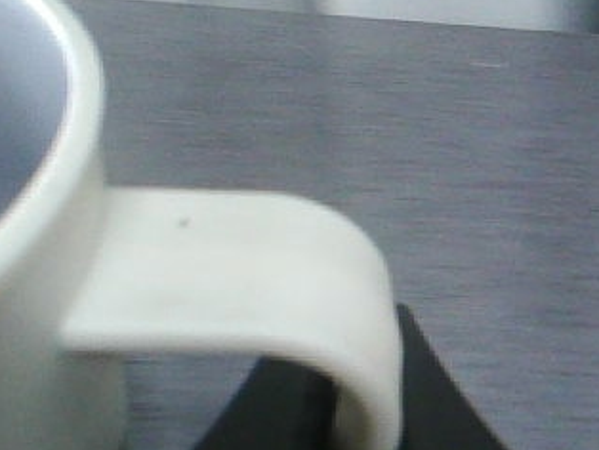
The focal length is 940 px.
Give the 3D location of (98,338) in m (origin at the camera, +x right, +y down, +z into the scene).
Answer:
(-0.017, 0.009, 0.080)

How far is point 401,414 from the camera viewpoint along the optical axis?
0.285ft

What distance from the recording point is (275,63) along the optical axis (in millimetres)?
388

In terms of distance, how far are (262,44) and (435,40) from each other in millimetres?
76

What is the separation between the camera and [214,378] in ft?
0.809

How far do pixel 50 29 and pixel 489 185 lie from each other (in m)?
0.231

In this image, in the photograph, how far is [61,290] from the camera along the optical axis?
0.258 feet

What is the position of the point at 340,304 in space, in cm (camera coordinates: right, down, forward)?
(0.4, 0.7, 8.3)

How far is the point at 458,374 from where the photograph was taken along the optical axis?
9.62 inches

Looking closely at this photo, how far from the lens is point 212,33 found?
414 mm

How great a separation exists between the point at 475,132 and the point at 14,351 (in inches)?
11.06

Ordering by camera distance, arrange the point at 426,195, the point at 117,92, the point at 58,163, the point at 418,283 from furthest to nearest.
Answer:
the point at 117,92, the point at 426,195, the point at 418,283, the point at 58,163

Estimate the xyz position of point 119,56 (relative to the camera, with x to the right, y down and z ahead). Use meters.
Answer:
(-0.077, -0.072, 0.399)

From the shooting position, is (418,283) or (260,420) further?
(418,283)

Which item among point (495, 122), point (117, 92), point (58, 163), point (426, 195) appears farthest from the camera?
point (117, 92)

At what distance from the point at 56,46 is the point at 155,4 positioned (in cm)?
35.7

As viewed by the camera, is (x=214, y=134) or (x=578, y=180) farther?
(x=214, y=134)

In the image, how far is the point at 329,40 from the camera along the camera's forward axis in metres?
0.406

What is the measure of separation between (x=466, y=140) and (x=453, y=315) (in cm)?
9.4

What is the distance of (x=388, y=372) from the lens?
3.29 inches

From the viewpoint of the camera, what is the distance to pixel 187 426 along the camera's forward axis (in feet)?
0.769

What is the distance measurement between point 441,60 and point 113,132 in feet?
0.454

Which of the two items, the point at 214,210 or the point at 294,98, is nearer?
the point at 214,210
